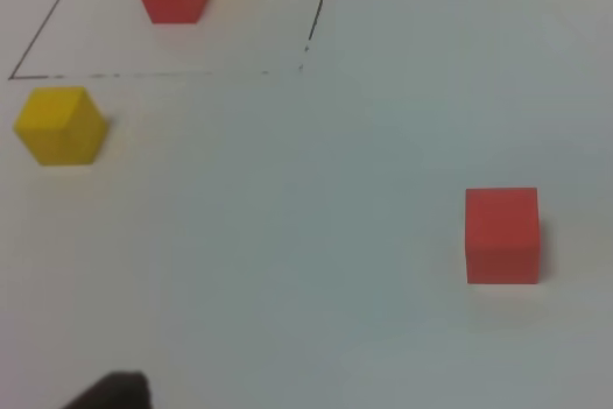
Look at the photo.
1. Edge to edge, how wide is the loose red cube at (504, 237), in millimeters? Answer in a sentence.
The physical width of the loose red cube at (504, 237) comes out to 41 millimeters.
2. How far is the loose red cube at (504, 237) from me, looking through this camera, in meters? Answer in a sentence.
The distance from the camera to the loose red cube at (504, 237) is 0.384 meters.
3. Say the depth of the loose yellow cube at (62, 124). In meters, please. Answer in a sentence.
The distance between the lens and the loose yellow cube at (62, 124) is 0.487 meters.
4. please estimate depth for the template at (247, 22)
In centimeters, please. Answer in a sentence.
The template at (247, 22) appears at a camera distance of 59.7 centimeters.
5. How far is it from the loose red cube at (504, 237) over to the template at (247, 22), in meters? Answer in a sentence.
The straight-line distance between the loose red cube at (504, 237) and the template at (247, 22) is 0.327 meters.
